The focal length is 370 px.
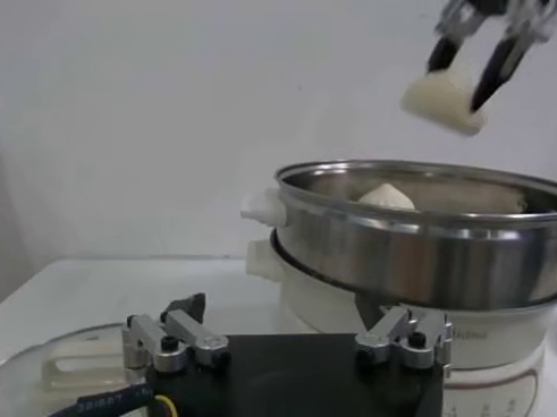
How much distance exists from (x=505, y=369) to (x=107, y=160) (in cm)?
65.3

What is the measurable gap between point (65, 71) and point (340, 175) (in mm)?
502

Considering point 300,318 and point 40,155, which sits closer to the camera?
point 300,318

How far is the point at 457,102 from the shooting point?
0.332 metres

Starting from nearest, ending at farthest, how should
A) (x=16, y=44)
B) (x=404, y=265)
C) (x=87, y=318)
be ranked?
(x=404, y=265) → (x=87, y=318) → (x=16, y=44)

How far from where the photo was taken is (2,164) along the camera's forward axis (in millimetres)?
653

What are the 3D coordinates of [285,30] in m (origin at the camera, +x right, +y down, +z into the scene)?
(0.011, -0.302, 0.632)

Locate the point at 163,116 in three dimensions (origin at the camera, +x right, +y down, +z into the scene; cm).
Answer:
(-20.4, -16.4, 65.5)

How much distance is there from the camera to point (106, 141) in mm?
658

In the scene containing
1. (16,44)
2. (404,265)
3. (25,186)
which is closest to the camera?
(404,265)

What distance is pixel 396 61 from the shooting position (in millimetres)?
662

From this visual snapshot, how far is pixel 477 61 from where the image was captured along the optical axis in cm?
67.3

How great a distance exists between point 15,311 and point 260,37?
22.53 inches

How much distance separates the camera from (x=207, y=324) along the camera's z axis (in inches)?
20.02

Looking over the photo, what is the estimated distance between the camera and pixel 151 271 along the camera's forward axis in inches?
26.16

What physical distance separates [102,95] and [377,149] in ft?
1.648

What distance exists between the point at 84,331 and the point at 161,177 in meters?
0.307

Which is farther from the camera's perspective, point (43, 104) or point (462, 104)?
point (43, 104)

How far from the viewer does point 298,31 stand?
2.082 feet

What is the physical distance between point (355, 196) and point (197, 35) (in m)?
0.384

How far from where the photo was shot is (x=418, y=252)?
0.890 ft

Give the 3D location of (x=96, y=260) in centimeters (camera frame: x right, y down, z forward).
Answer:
(-35.0, 9.9, 70.1)

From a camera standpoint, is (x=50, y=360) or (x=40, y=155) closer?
(x=50, y=360)
